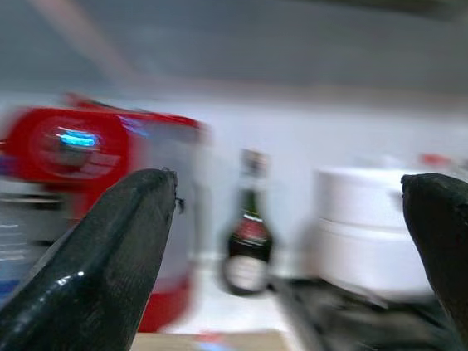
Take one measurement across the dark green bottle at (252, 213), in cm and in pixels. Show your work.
True size ≈ 23.0 cm
Endpoints: (242, 294), (260, 153)
Apparent size = sqrt((260 - 242)^2 + (294 - 153)^2) = 142 px
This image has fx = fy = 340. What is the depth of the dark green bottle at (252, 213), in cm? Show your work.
Depth = focal length * true size / apparent size = 340 * 23.0 / 142 = 55.1 cm
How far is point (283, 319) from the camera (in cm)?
47.1
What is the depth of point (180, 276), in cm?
44.1
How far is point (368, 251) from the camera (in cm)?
44.8
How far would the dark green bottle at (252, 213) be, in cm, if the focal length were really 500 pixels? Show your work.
Depth = focal length * true size / apparent size = 500 * 23.0 / 142 = 81.0 cm
